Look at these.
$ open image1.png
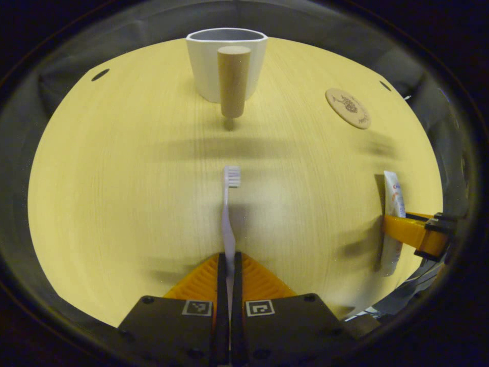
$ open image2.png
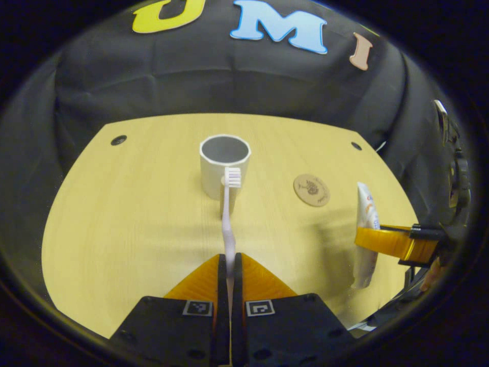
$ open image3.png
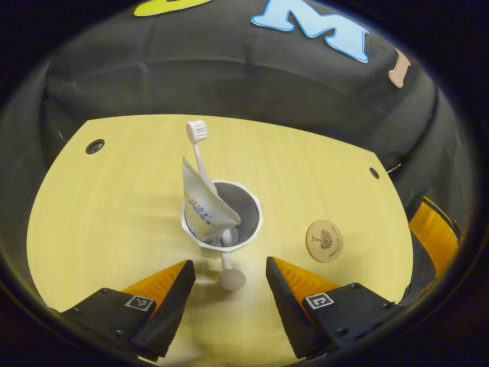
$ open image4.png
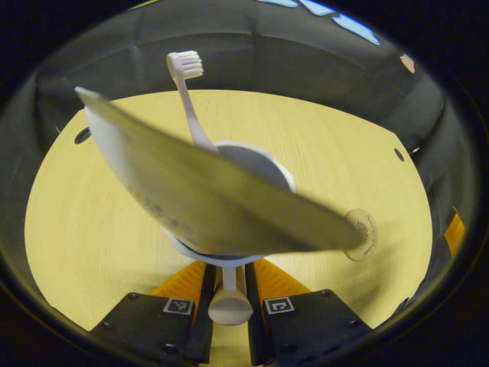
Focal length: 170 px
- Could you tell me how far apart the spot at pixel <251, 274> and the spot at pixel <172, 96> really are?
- 39.4 cm
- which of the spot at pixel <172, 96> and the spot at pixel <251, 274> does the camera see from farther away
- the spot at pixel <172, 96>
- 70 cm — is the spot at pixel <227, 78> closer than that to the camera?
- yep
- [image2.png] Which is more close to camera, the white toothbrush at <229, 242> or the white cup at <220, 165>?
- the white toothbrush
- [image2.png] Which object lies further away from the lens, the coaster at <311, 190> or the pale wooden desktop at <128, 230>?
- the coaster
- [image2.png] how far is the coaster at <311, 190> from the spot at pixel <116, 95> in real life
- 74.7 cm
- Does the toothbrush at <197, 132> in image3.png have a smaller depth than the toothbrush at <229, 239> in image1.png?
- yep
